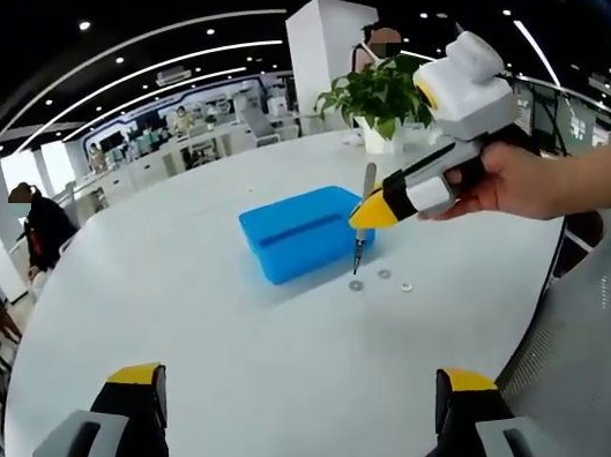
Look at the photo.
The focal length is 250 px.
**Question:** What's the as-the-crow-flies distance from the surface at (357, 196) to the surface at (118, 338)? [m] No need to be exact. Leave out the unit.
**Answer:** 0.40

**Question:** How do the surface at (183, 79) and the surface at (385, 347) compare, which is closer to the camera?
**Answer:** surface at (385, 347)

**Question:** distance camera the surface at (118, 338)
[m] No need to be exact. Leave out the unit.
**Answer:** 0.23

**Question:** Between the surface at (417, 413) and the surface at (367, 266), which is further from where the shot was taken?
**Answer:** surface at (367, 266)

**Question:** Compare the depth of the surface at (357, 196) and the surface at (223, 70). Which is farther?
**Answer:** surface at (223, 70)

